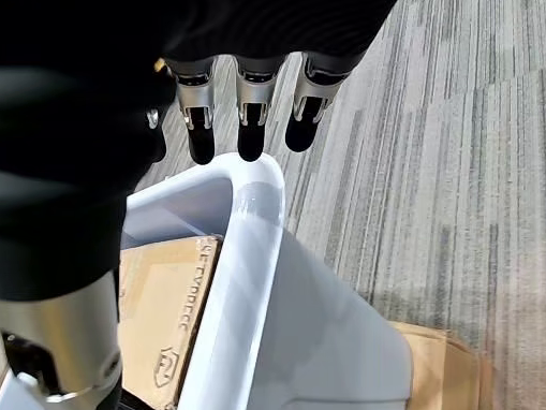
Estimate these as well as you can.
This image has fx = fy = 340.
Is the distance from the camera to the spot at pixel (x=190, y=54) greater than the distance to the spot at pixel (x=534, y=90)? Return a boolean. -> false
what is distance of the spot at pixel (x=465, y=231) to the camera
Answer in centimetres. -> ~62.8 cm
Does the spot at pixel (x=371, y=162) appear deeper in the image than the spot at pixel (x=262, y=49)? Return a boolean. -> true
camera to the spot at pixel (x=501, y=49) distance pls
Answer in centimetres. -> ~76.6 cm
